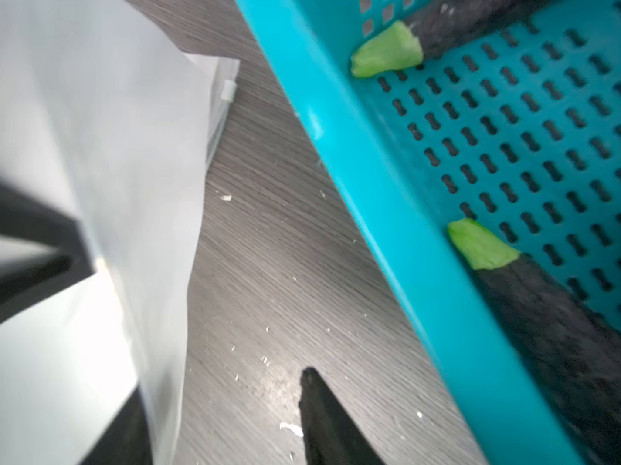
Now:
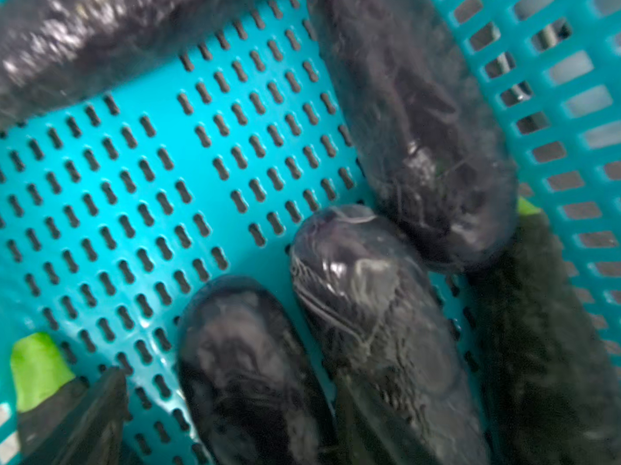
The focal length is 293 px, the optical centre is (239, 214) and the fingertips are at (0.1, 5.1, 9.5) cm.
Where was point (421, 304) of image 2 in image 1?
out of view
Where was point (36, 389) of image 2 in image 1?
[494, 254]
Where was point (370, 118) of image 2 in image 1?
out of view
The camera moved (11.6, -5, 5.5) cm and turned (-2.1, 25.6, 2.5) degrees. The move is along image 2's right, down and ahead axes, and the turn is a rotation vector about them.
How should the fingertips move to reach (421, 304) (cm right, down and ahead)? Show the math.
In image 1: out of view, so can't triangulate
Depth: about 8.6 cm
Right of the camera = (x - centre x) * depth / focal length = (421 - 239) * 8.6 / 293 = 5.3 cm
Down from the camera = (y - centre y) * depth / focal length = (304 - 214) * 8.6 / 293 = 2.6 cm
From the fingertips = (right, down, depth) - fingertips = (5.3, 2.6, 8.6) - (0.1, 5.1, 9.5) = (5.2, -2.5, -0.9) cm
If I closed now, would that point be between the fingertips? no
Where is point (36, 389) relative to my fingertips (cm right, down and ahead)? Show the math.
In image 1: (494, 254)
Lens distortion: small
With the camera's turn undone = (494, 254) rotated by (2.1, -25.6, -2.5) degrees = (320, 229)
Shift in x = 320 - 36 = 284 px
Pixels from centre = 320 - 239 = 81 px
Depth = (focal length * move right - pixels from centre * move ahead) / shift = (293 * 11.6 - 81 * 5.5) / 284 = (3398.8 - 445.5) / 284 = 2953.3 / 284 = 10.4 cm
Right of the camera: about -7.2 cm
Down from the camera: about 5.8 cm
From the fingertips = (right, down, depth) - fingertips = (-7.2, 5.8, 10.4) - (0.1, 5.1, 9.5) = (-7.3, 0.7, 0.9) cm
If I closed now, would that point be between the fingertips? no
